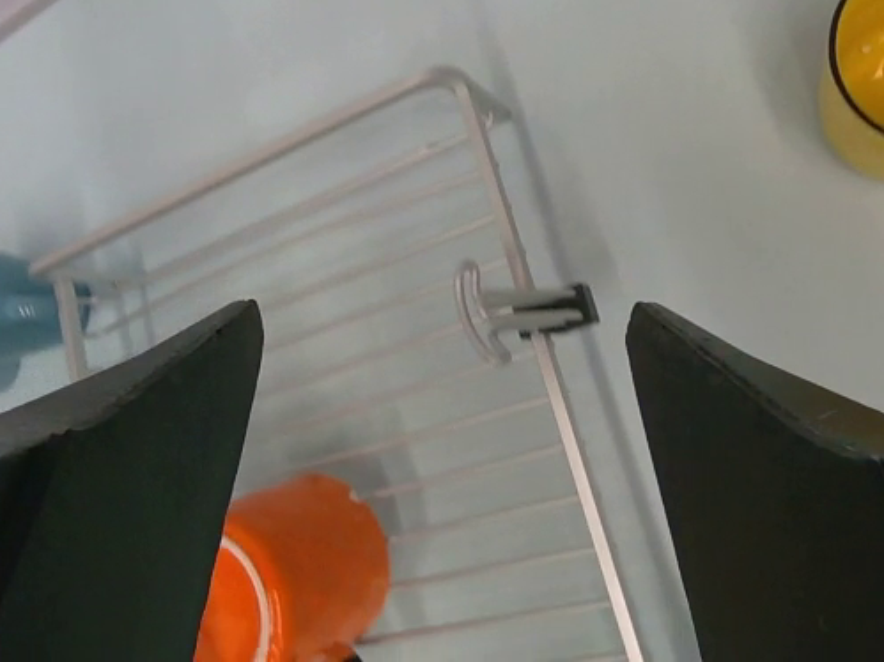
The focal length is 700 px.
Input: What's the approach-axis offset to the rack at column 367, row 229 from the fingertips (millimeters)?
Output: ~197 millimeters
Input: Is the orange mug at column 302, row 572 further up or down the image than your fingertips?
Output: Down
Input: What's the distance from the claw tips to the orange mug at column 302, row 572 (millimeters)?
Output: ~218 millimeters
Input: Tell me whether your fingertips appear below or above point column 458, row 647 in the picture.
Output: Above
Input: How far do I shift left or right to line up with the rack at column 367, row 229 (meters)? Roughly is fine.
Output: Left: 0.05 meters
